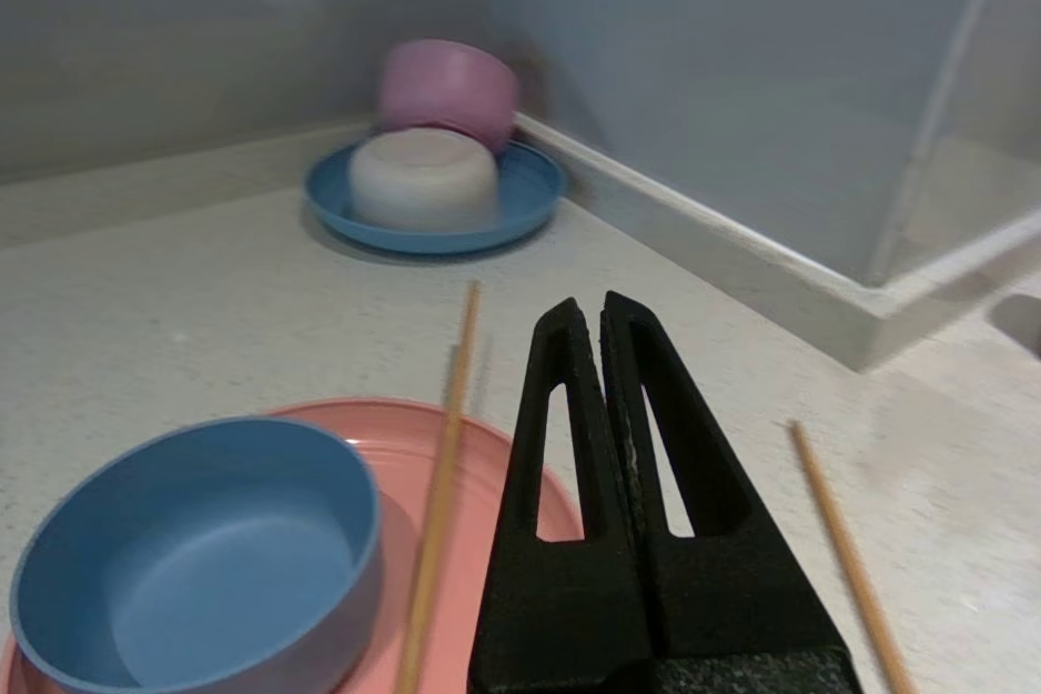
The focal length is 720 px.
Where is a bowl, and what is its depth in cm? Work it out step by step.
Pixel: (450, 84)
Edges: (382, 77), (515, 107)
Size in pixels = √((515 − 382)² + (107 − 77)²) = 136 px
Physical size ≈ 10.4 cm
Distance = focal length × physical size ÷ size in pixels = 720 × 10.4 ÷ 136 = 55.1 cm
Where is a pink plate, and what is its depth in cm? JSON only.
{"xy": [385, 426], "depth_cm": 33.7}
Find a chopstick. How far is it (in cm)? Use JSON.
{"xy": [440, 490], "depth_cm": 30.7}
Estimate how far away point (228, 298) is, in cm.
45.9
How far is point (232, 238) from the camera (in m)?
0.522
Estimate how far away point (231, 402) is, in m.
0.378
